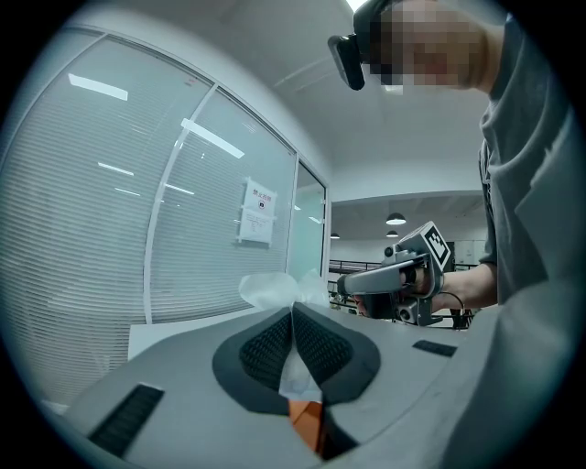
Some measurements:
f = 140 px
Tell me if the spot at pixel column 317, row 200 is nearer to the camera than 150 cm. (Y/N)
N
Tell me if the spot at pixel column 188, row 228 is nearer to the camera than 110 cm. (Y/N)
Y
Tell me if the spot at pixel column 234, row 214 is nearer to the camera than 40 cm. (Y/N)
N
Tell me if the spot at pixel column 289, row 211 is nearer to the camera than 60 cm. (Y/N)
N
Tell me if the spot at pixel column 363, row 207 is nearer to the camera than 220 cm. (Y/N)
N
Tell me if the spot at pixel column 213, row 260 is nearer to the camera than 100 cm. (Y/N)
Y
